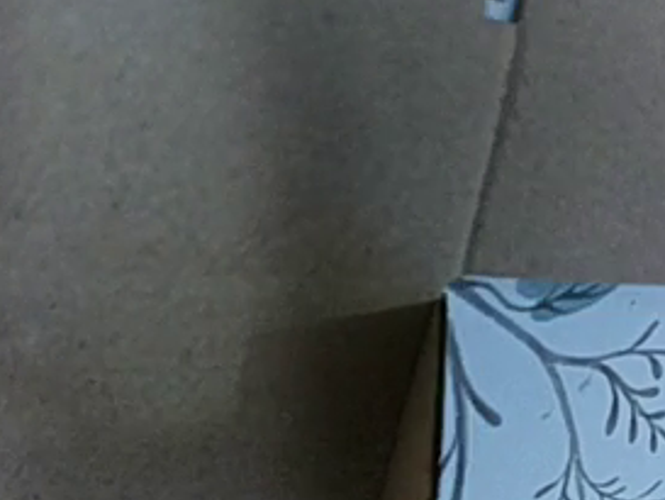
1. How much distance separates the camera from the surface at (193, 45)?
I'd say 7.7 centimeters.
